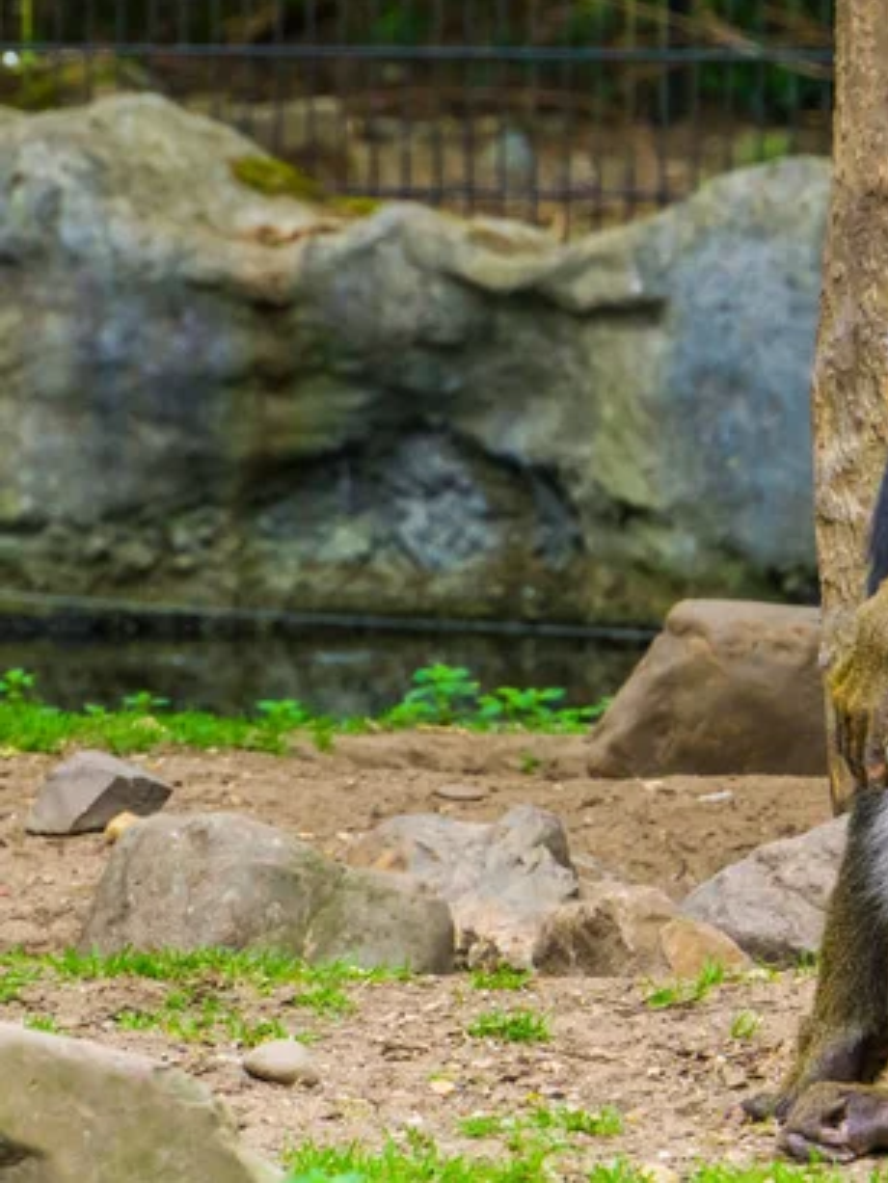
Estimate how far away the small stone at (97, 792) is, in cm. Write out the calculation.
Opposite edges: (24, 822), (171, 790)
True span ≈ 36.4 cm
Span in the image = √((171 - 24)² + (822 - 790)²) = 150 px
Focal length ≈ 6510 px
Distance = focal length × true span / span in the image = 6510 × 36.4 / 150 = 1579.8 cm
